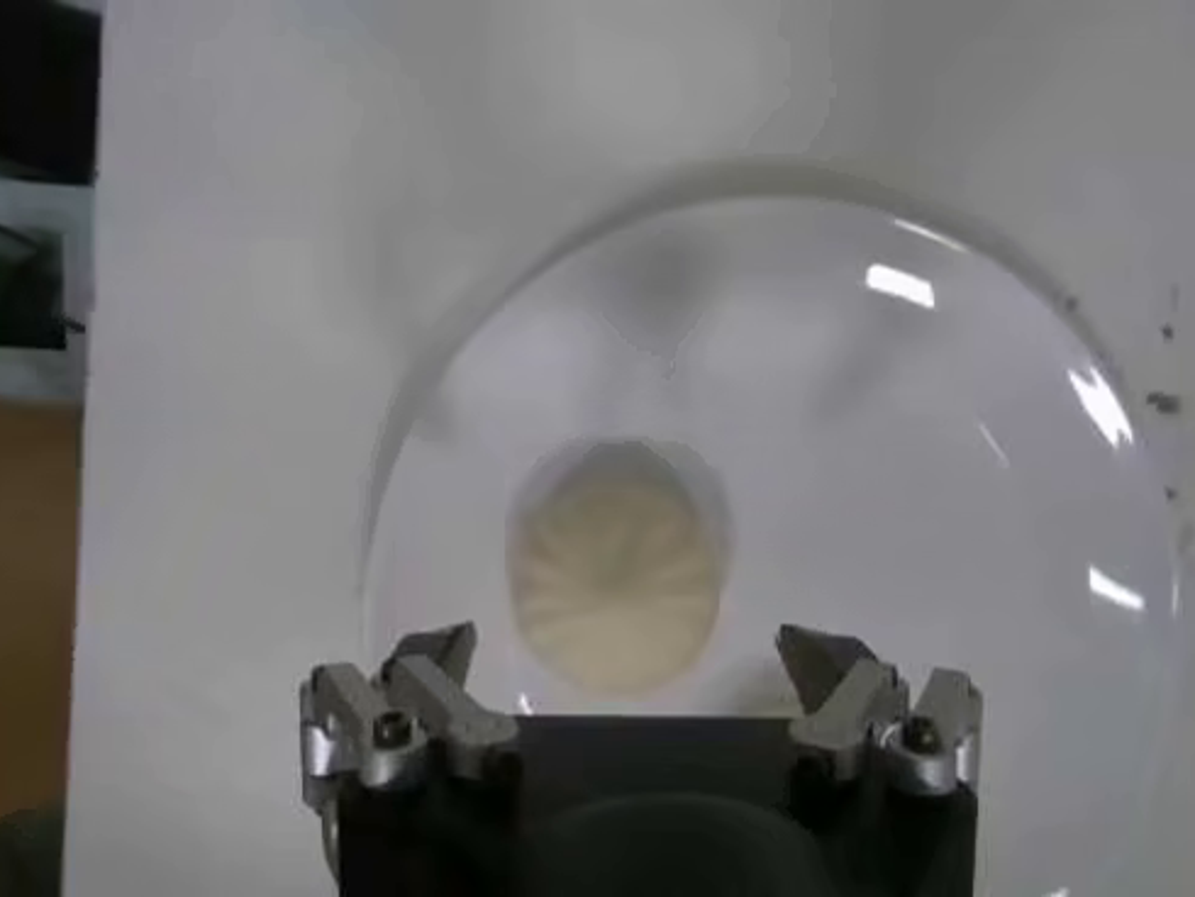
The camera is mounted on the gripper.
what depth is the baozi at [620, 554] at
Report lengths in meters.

0.321m

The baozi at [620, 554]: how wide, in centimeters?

9.0cm

